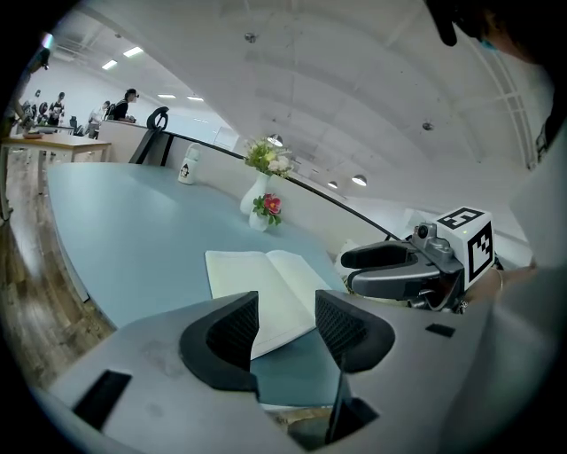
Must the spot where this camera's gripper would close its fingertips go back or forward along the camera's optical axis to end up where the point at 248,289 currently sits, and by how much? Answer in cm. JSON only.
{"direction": "forward", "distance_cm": 10.0}

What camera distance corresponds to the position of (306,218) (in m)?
0.84

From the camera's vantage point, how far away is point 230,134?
13.813ft

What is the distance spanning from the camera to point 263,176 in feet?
1.79

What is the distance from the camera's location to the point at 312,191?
2.640 ft

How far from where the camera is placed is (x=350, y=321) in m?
0.06

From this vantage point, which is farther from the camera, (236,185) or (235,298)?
(236,185)

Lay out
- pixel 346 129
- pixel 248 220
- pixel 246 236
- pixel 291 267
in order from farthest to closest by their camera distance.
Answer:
pixel 346 129, pixel 248 220, pixel 246 236, pixel 291 267

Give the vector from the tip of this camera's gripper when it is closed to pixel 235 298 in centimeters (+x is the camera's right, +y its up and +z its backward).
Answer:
(-4.8, -0.3, 1.6)

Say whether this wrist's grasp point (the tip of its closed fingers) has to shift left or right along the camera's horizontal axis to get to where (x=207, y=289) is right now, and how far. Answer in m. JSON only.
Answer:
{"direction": "left", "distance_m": 0.128}

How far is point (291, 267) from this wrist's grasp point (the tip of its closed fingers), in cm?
22.4

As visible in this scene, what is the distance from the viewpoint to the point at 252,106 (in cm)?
327.3

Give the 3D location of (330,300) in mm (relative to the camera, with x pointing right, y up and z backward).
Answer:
(34, -57, -92)

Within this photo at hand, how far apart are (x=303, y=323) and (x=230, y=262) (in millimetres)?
176

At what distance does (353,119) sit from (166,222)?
14.366ft

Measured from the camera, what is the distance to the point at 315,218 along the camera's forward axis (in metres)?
0.84

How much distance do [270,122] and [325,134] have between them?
6.708 feet

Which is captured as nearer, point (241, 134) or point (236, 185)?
point (236, 185)

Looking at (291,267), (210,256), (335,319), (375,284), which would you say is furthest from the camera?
(291,267)

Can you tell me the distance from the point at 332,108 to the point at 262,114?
7.873 feet

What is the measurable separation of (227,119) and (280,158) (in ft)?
13.65

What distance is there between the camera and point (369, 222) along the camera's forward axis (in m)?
0.85

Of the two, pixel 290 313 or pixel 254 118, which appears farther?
pixel 254 118

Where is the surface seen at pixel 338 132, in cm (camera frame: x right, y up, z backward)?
(166.1, 295.4, -352.4)

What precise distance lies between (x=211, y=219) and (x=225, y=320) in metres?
0.38

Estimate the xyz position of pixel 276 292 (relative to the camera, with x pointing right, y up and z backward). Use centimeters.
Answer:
(-1.7, -12.2, -23.2)

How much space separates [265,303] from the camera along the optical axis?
19.7cm
